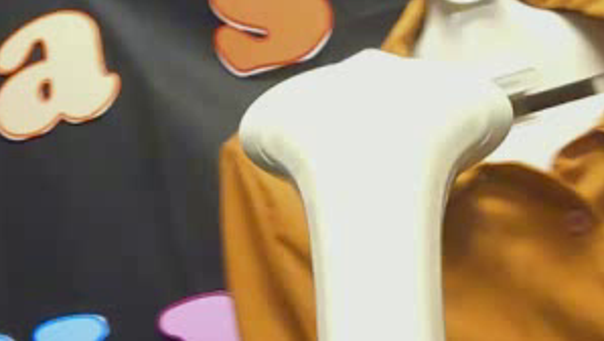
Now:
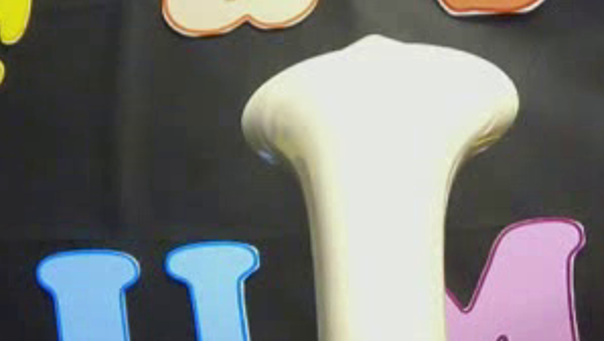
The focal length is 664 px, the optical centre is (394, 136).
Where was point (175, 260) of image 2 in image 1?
[41, 336]
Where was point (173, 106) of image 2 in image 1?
[16, 203]
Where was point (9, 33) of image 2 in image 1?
out of view
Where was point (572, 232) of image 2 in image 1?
hidden
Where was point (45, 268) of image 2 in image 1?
out of view
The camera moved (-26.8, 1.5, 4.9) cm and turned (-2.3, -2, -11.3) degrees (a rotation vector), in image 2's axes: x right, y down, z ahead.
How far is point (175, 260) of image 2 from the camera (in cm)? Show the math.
Same point in image 1: (41, 336)
Lens distortion: too large to triangulate
Depth ≈ 85.8 cm
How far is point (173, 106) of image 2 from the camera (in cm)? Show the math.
Same point in image 1: (16, 203)
Lens distortion: too large to triangulate
Depth ≈ 91.6 cm
